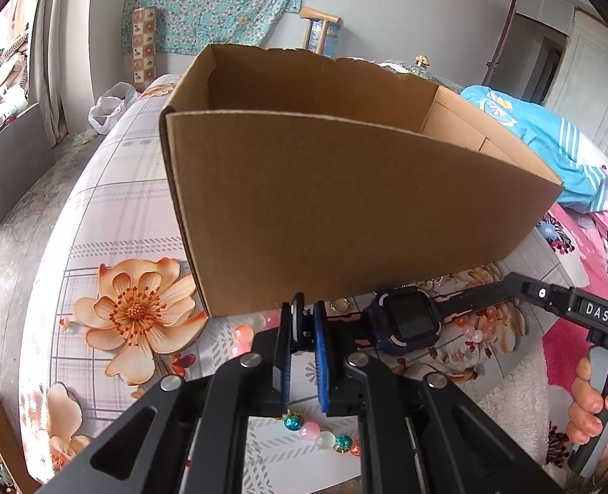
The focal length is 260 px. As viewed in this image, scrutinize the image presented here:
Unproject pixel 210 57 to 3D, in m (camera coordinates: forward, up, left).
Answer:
(0.176, 0.176, 0.085)

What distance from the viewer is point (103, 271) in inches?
5.23

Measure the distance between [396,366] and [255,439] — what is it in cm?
9.2

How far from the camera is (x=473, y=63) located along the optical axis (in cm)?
163.9

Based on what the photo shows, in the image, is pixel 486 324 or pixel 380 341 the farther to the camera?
pixel 486 324

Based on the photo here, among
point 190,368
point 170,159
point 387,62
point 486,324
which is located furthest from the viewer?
point 387,62

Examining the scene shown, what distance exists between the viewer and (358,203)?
0.293ft

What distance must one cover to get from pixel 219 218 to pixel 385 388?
76mm

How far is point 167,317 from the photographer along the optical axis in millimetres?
129

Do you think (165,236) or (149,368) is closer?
(149,368)

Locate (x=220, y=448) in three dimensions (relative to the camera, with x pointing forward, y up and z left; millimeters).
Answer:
(45, -48, 20)

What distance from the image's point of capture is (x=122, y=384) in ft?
0.31

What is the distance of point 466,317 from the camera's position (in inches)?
6.56

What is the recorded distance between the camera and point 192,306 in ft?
0.45

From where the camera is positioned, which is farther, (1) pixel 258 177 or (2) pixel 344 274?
(2) pixel 344 274

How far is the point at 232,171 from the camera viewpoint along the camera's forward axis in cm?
6.8

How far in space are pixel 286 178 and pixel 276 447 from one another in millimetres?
122

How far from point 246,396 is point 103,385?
3.76 inches

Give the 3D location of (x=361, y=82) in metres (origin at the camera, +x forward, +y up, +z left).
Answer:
(0.264, 0.205, -0.072)

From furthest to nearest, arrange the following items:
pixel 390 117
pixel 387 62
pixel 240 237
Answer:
pixel 387 62
pixel 390 117
pixel 240 237

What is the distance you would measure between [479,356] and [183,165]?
21.3 cm

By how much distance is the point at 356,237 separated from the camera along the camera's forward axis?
0.11 m

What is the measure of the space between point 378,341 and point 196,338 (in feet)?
0.32
